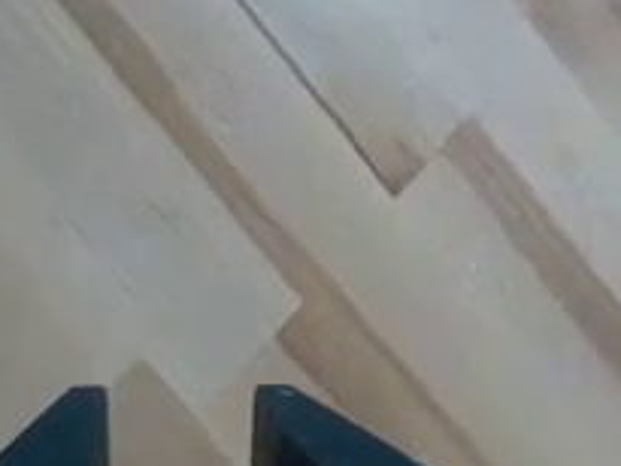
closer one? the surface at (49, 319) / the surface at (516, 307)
The surface at (49, 319) is nearer.
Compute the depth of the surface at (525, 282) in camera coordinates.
Estimated at 11.8 inches.
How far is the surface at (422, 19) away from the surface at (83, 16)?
Approximately 4.3 inches.
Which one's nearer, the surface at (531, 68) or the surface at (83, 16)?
The surface at (83, 16) is closer.
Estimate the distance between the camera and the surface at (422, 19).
11.9 inches from the camera.
